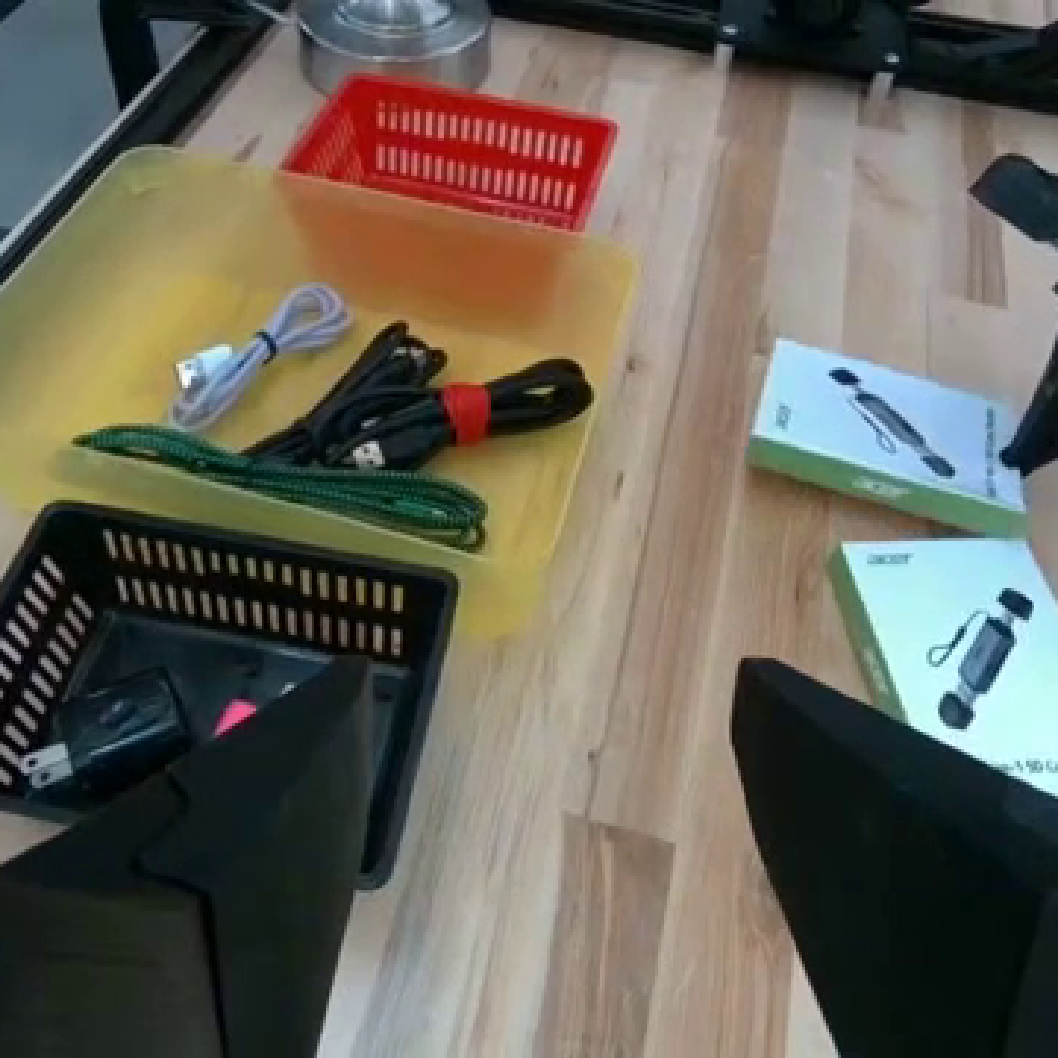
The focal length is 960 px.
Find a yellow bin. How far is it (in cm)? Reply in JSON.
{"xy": [163, 268], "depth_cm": 48.5}
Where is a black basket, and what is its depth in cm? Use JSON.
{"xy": [130, 589], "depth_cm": 36.5}
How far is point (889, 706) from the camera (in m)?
0.358
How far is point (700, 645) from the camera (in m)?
0.384
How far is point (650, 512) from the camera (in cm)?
42.3
